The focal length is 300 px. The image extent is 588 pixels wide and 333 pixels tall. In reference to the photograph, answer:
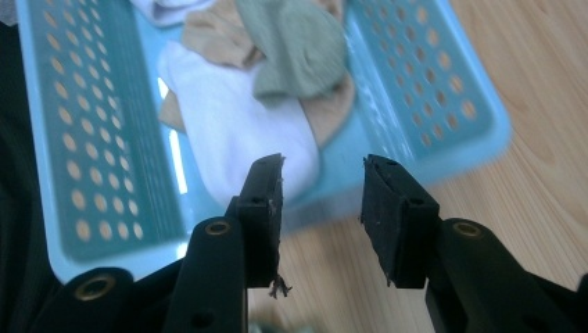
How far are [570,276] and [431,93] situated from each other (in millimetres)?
160

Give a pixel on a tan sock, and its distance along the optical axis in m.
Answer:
(210, 36), 0.218 m

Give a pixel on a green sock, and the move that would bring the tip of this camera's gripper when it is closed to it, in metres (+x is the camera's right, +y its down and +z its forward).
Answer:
(296,47), offset (-0.007, -0.086, 0.090)

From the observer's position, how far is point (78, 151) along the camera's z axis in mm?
154

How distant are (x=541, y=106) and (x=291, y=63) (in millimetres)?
198

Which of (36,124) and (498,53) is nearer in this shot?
(36,124)

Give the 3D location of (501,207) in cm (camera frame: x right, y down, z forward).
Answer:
(14.9, 3.0, 21.4)

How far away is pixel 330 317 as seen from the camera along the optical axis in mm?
195

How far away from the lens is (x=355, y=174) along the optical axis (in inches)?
8.48

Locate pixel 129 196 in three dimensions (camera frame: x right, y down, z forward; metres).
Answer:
(-0.103, 0.019, 0.189)

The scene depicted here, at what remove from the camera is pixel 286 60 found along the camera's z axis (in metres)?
0.195

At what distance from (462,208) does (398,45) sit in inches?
4.82

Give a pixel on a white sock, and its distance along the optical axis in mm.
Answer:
[229, 125], 196 mm

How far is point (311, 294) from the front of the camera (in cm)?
19.8

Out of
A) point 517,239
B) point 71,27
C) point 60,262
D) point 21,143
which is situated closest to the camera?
point 60,262

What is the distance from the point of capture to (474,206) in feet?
0.701

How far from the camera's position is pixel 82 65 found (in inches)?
7.14

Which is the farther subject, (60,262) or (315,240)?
(315,240)

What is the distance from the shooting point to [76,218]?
13.9 cm

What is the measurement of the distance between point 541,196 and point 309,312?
0.185 m
